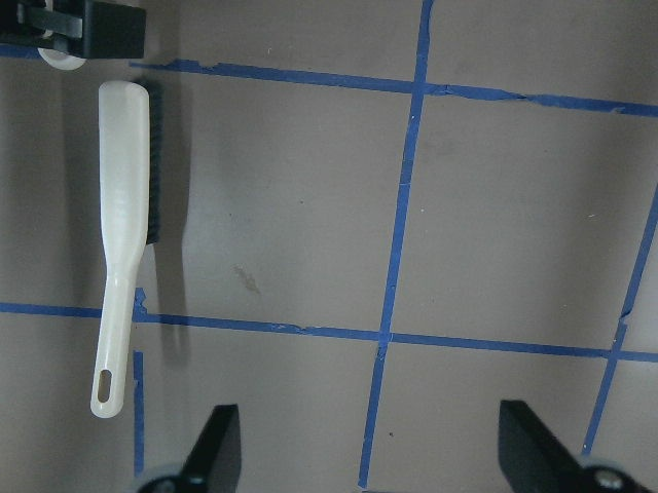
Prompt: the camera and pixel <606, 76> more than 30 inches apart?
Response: Nope

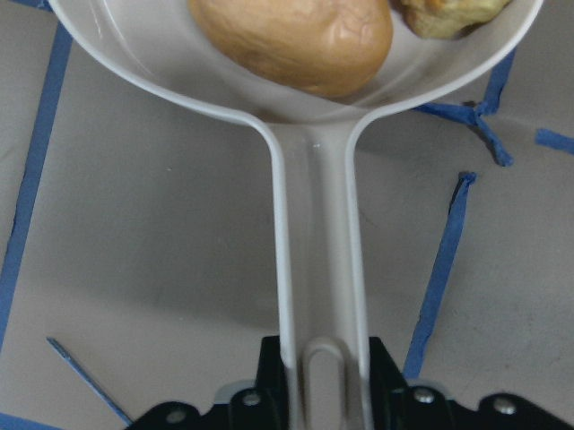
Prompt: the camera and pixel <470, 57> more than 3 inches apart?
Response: Yep

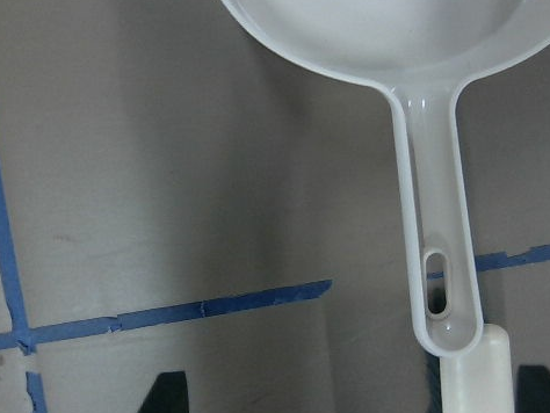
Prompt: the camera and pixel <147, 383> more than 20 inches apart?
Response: Nope

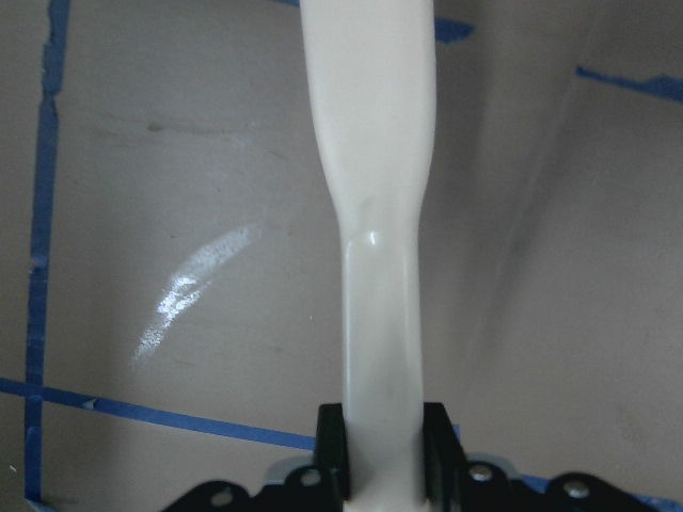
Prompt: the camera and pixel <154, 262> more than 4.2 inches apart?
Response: Yep

